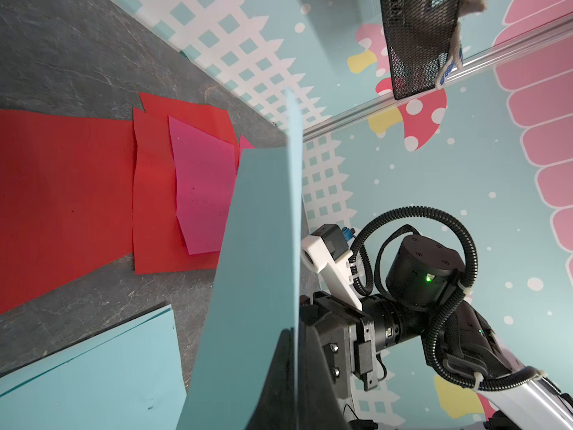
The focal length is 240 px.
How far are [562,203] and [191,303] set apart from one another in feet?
2.843

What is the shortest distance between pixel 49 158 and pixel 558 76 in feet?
3.415

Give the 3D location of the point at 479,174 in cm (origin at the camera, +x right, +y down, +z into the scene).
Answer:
(54.8, -10.7, 65.5)

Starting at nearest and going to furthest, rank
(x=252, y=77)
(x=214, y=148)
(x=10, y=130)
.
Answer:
(x=10, y=130), (x=214, y=148), (x=252, y=77)

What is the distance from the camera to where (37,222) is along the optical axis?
219 millimetres

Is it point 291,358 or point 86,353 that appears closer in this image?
point 291,358

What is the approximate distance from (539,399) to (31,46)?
634mm

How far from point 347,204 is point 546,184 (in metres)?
0.516

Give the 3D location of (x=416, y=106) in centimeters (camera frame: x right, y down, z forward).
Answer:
(41.5, -32.2, 74.0)

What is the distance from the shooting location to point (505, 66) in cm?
64.1

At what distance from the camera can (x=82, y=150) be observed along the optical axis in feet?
0.863

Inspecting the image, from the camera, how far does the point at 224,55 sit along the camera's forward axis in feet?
1.646

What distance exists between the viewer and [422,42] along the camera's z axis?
12.88 inches

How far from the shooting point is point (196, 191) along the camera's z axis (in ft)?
1.273

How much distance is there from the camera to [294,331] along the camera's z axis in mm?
91

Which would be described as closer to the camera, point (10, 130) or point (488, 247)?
point (10, 130)

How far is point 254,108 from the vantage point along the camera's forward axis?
697 millimetres
